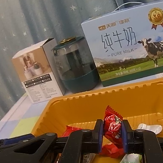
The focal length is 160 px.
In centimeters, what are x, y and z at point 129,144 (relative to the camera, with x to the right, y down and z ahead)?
(2.9, 3.9, 9.0)

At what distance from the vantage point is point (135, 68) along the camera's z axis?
43.9 centimetres

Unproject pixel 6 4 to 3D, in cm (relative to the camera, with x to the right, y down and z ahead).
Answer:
(-38.1, -36.5, 64.8)

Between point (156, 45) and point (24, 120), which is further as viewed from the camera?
point (24, 120)

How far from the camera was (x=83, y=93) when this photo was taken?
1.113 ft

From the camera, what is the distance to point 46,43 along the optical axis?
510 mm

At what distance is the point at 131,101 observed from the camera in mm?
300

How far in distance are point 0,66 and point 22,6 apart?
0.37 meters

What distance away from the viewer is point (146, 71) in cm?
43.6

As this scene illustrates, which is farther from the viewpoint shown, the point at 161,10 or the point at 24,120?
the point at 24,120

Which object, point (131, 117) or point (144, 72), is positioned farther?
point (144, 72)

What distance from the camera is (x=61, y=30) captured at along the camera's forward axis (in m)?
0.69

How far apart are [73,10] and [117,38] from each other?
352 millimetres

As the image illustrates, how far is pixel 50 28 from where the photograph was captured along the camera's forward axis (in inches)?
26.36

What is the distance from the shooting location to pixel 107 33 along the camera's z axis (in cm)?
41.3

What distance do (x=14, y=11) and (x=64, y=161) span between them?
769 millimetres

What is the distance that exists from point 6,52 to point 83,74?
0.53 metres
